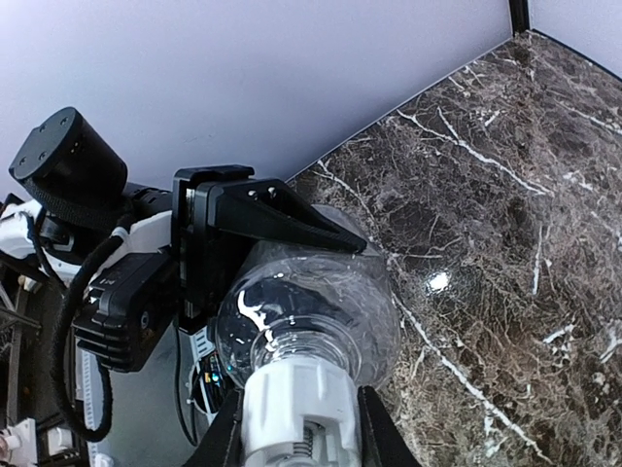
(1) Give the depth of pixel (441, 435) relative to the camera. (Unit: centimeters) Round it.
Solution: 28 cm.
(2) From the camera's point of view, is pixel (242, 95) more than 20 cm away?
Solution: Yes.
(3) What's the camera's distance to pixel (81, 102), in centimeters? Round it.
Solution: 38 cm.
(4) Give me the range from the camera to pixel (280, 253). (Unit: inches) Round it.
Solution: 7 in.
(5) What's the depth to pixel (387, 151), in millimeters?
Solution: 491 mm.
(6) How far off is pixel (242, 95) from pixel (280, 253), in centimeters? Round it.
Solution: 38 cm.
